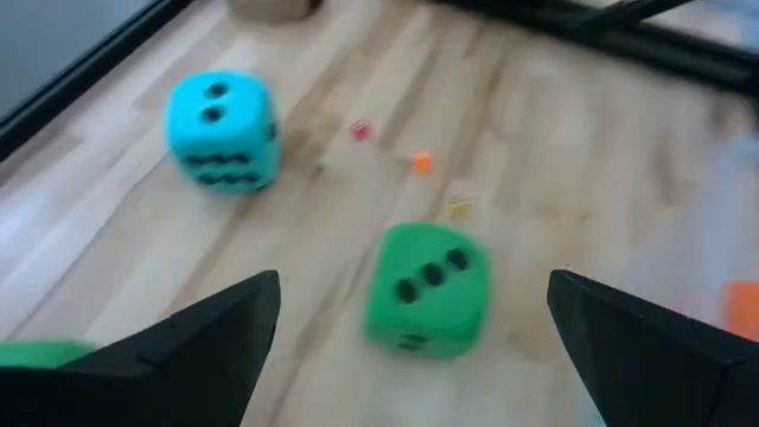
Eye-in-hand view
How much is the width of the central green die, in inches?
3.0in.
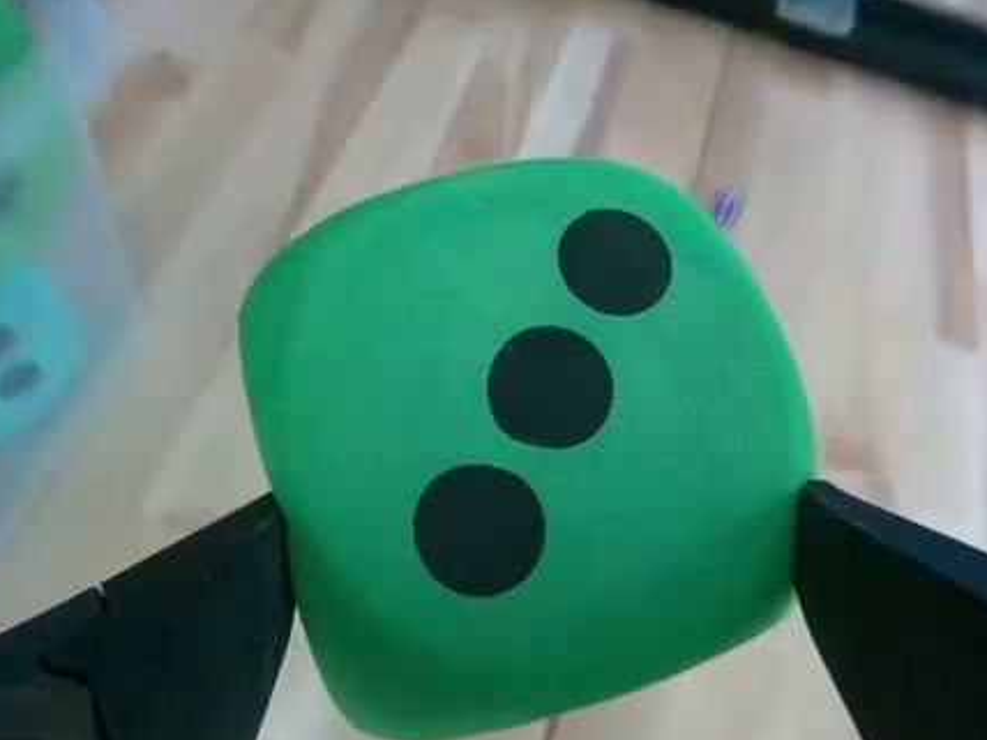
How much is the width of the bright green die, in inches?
2.9in.
